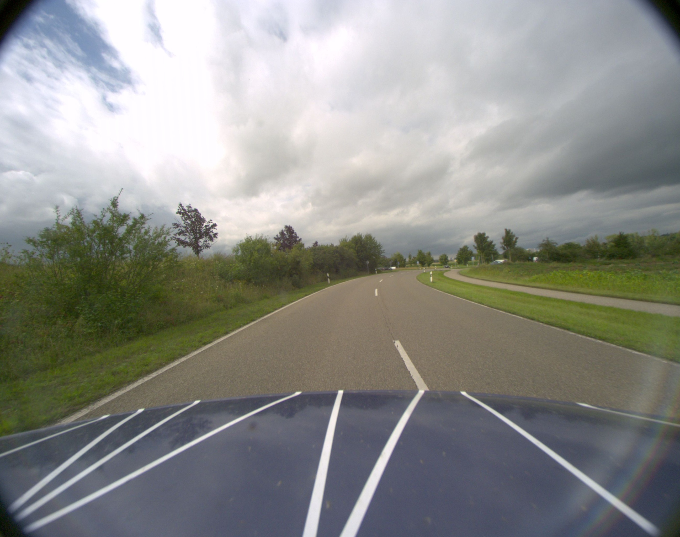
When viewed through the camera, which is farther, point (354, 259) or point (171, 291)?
point (354, 259)

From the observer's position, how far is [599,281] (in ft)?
45.8

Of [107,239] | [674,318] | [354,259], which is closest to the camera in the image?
[107,239]

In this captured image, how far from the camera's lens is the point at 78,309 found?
234 inches

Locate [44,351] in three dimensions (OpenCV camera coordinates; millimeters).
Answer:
(-5647, 1532, 4537)

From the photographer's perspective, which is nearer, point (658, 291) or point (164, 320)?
point (164, 320)

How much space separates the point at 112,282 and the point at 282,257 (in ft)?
40.5

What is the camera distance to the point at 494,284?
2010cm

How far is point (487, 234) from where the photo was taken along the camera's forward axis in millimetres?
46927

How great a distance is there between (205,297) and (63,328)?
15.9 feet

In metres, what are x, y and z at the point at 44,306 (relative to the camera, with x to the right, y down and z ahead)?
(-6.62, 0.79, 5.32)

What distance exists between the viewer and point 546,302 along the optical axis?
10.2m

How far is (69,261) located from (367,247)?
164 feet

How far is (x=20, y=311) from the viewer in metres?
5.29

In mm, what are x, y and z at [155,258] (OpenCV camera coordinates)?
(-5729, -403, 7383)

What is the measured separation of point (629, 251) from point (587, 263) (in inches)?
528

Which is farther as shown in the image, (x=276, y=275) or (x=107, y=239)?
(x=276, y=275)

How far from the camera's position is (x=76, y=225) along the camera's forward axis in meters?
5.75

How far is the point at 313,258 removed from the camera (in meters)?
28.1

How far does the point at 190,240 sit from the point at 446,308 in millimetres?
19090

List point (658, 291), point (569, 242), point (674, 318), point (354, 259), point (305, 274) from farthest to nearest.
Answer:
point (569, 242)
point (354, 259)
point (305, 274)
point (658, 291)
point (674, 318)

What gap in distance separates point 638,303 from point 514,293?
4252 mm

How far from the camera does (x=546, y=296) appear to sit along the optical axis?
1202cm
